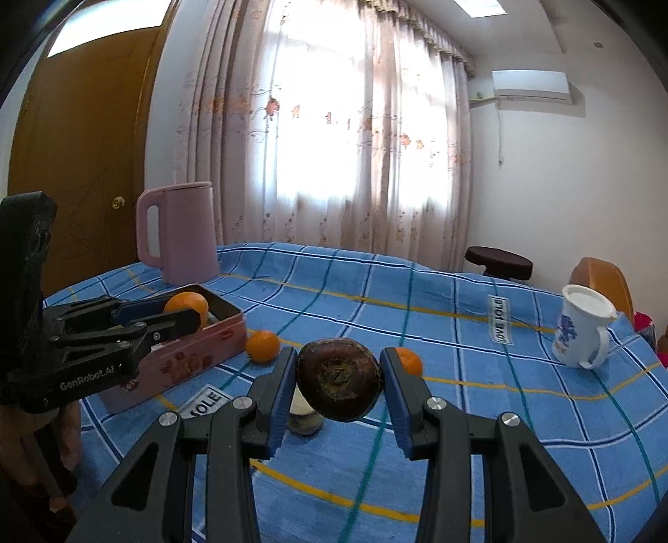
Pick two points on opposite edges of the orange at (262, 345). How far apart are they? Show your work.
Actual size ≈ 3.7 cm
Edge pixels: (262, 330), (262, 363)
Size in the image = 363 - 330 = 33 px
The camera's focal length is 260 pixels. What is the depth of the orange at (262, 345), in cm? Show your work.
Depth = focal length · actual size / size in the image = 260 · 3.7 / 33 = 29.2 cm
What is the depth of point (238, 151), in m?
0.980
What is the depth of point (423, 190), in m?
1.823
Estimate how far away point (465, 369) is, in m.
0.263
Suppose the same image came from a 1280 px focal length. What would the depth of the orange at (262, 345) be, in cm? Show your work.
Depth = focal length · actual size / size in the image = 1280 · 3.7 / 33 = 143.5 cm
